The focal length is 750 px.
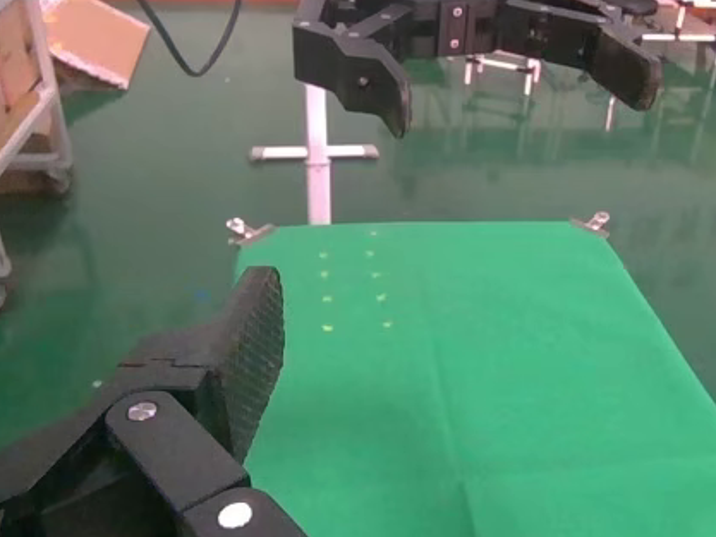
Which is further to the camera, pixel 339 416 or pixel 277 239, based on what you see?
pixel 277 239

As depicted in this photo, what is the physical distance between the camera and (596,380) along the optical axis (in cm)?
88.4

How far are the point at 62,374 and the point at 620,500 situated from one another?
1.454 meters

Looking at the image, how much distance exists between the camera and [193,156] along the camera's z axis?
9.315 ft

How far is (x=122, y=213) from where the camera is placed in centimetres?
249.0

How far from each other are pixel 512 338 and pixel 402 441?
0.228 m

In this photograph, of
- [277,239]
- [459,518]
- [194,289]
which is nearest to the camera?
[459,518]

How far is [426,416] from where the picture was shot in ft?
2.795

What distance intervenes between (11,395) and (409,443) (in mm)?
1274

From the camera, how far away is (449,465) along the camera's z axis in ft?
2.582

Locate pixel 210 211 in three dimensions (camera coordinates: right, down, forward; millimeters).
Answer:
(-458, -182, 2485)

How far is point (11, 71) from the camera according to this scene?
217.7cm

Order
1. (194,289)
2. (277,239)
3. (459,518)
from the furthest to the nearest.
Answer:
(194,289)
(277,239)
(459,518)

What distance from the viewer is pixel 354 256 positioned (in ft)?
3.771

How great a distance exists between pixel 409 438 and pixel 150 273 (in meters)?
1.524

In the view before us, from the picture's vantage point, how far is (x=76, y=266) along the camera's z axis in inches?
88.09

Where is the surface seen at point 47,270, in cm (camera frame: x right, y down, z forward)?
(-84.7, 0.3, 223.1)

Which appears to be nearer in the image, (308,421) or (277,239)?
(308,421)

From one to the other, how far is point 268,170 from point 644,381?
2.015m

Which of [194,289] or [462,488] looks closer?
[462,488]

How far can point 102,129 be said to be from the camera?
308.9 cm

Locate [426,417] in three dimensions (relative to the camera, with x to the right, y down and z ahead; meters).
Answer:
(0.080, 0.169, 0.848)

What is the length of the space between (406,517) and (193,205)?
1.940 metres
